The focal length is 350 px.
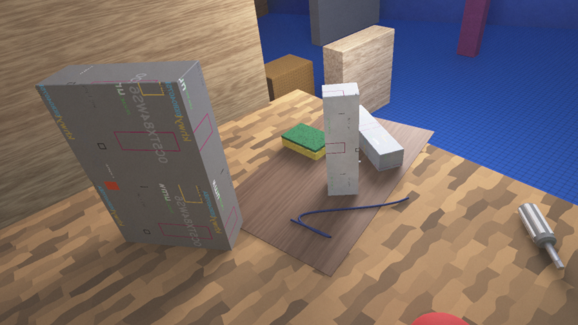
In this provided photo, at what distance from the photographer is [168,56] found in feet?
2.820

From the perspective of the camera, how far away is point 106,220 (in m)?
0.619

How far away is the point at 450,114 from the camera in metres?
2.089

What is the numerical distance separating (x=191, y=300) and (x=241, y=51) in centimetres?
71.5

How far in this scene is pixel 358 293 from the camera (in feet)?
1.490

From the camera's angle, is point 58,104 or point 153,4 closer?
point 58,104

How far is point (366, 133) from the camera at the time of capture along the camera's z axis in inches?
26.54

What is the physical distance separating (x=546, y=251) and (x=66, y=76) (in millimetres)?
654

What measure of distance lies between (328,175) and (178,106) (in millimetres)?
279

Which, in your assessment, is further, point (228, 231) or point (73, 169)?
point (73, 169)

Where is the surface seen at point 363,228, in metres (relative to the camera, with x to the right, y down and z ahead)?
(0.114, 0.102, 0.537)

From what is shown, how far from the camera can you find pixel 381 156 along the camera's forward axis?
24.35 inches

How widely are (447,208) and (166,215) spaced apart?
1.410ft

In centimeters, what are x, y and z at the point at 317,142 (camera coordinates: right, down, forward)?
(5.5, -3.9, 69.1)

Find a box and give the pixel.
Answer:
[378,143]

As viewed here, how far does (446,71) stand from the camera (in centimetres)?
254.7

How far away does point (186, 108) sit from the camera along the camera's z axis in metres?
0.386

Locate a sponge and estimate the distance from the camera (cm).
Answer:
(305,140), 70.1 cm

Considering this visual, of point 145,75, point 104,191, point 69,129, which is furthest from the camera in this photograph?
point 104,191
